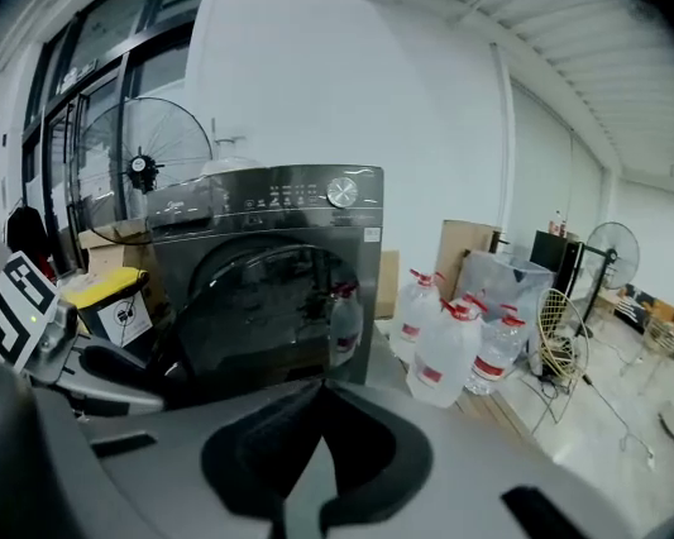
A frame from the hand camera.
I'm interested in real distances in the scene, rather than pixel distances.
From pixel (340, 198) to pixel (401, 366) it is 38.2 in.
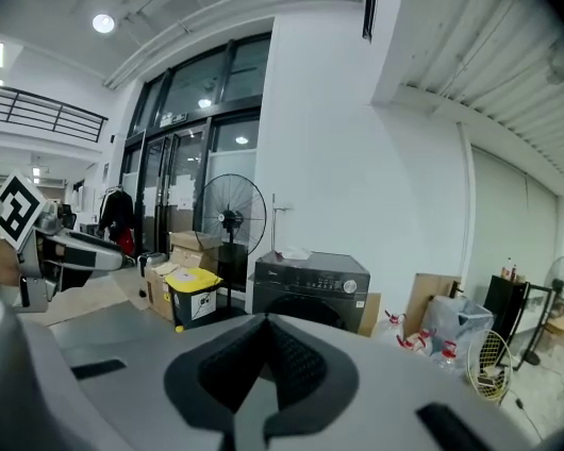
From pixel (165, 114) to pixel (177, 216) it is 92.2 in.
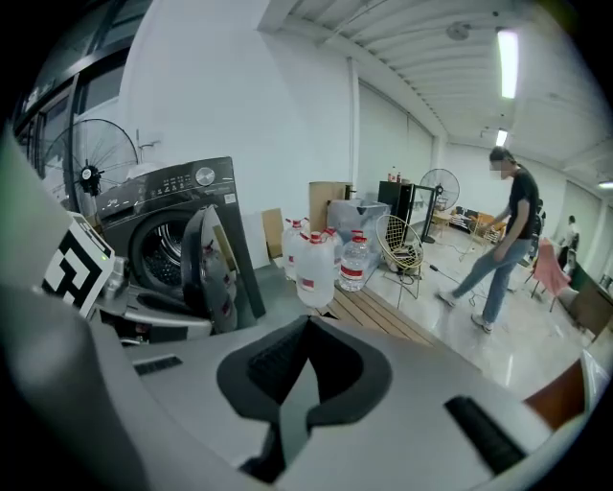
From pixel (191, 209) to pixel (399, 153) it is 131.0 in.
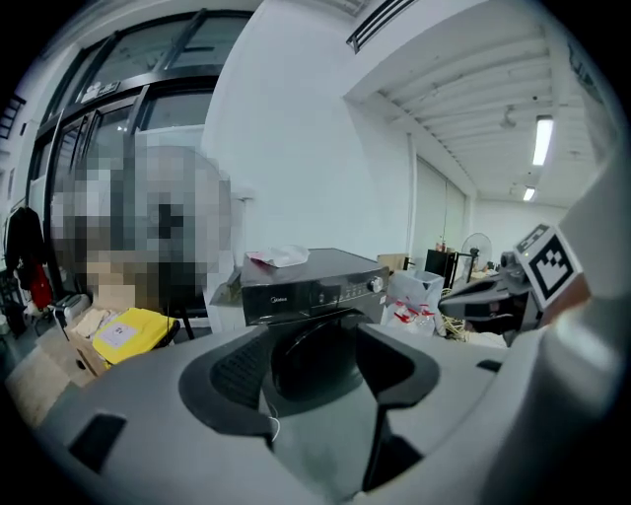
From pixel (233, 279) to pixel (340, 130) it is 62.5 in.
